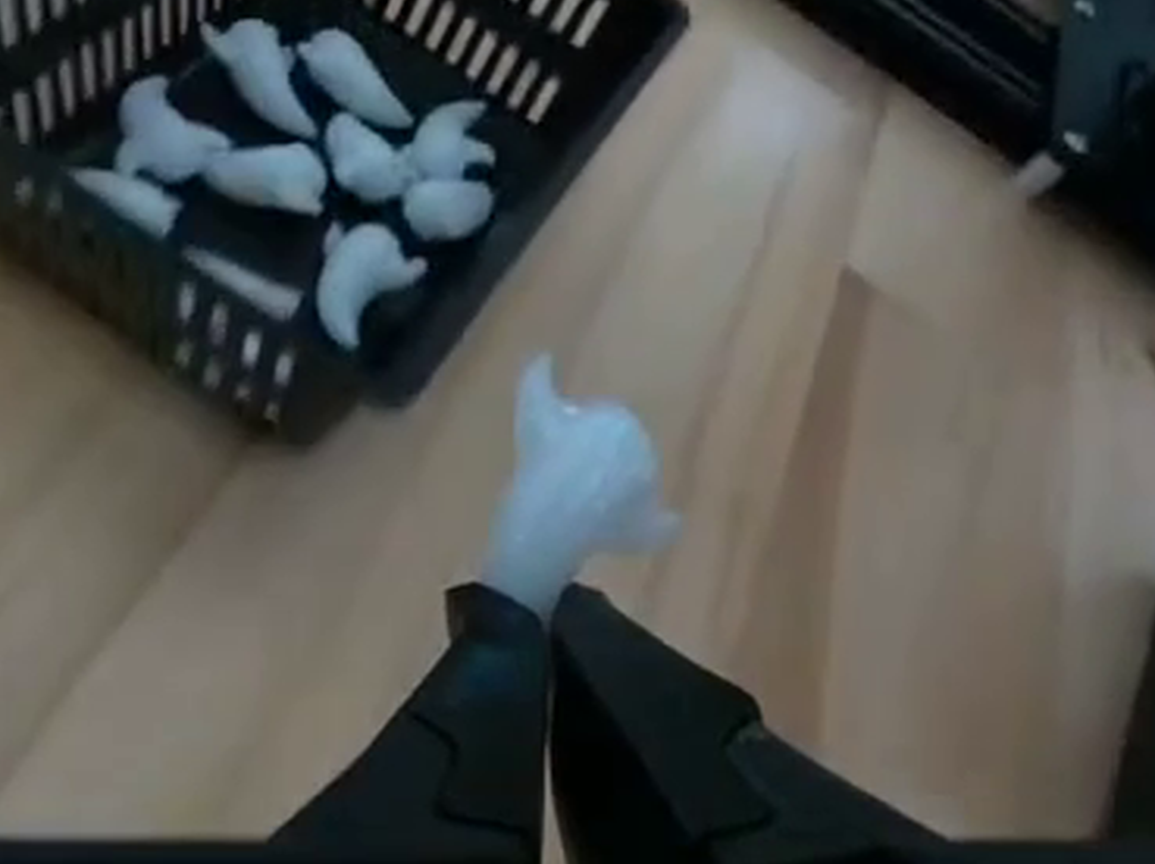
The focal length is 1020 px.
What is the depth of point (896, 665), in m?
0.250
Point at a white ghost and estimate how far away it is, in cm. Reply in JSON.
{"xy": [342, 67], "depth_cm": 26.0}
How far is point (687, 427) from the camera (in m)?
0.261
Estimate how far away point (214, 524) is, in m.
0.202
